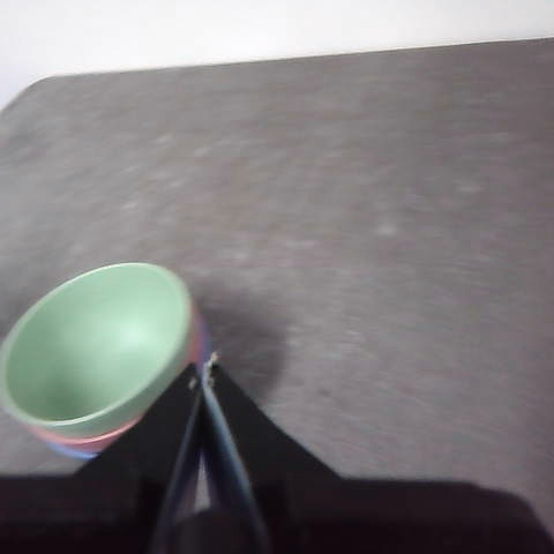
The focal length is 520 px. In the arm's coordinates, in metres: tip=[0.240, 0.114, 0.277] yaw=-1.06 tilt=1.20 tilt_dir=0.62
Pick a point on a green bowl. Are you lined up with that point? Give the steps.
Green bowl: at (84, 362)
Spot straight below the gripper: below the image
Gap right in the image: about -0.163 m
Gap up in the image: about 0.196 m
Image right, in the arm's axes = (cos(yaw), sin(yaw)) = (cos(-1.06), sin(-1.06)) = (0.489, -0.872)
Image up, in the arm's axes = (-sin(yaw), cos(yaw)) = (0.872, 0.489)
Move = gap right * image right + gap up * image up = -0.163 * (0.489, -0.872) + 0.196 * (0.872, 0.489) = (0.091, 0.238) m
Target = tip + move = (0.240, 0.114) + (0.091, 0.238) = (0.331, 0.352) m
Distance to move = sqrt(0.091^2 + 0.238^2) = 0.255 m
Lined up (within 0.02 m)? 0.255 >= 0.02, so no
